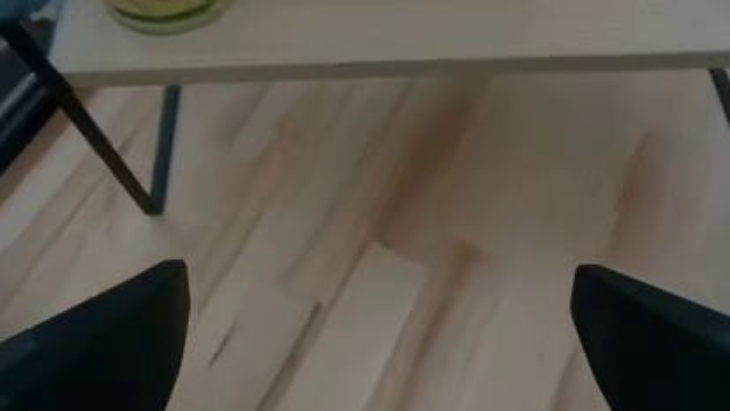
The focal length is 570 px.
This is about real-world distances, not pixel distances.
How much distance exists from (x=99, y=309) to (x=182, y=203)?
0.31m

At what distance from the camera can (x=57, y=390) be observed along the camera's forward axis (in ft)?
0.20

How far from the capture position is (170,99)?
41.4 cm

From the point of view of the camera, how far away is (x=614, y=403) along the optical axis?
0.10 meters

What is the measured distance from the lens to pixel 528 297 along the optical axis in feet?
1.15

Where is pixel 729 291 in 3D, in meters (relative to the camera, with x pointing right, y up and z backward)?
(0.221, -0.052, -0.353)

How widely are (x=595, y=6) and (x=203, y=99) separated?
10.72 inches

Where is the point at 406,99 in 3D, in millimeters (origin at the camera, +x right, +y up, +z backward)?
(30, 76, -413)

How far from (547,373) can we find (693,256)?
0.12 meters

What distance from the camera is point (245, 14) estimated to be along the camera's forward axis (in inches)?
10.10

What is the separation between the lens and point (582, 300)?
10.7 centimetres

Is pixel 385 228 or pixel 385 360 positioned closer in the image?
pixel 385 360

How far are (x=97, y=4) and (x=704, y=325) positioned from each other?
271 millimetres

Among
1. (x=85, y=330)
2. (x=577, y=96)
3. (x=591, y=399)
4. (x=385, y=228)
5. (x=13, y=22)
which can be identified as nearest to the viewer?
(x=85, y=330)

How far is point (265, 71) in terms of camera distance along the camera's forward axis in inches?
9.77

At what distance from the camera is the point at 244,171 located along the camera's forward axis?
0.39 meters

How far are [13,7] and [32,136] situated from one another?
21.5cm

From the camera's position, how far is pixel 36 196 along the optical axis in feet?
1.25

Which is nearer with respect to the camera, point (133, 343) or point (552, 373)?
point (133, 343)

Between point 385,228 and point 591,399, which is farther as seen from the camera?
point 385,228

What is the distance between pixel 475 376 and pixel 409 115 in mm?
182

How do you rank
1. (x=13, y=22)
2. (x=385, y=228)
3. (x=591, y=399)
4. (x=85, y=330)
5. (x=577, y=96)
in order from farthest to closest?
(x=577, y=96) → (x=385, y=228) → (x=591, y=399) → (x=13, y=22) → (x=85, y=330)

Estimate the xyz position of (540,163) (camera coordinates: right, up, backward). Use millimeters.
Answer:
(118, 29, -390)
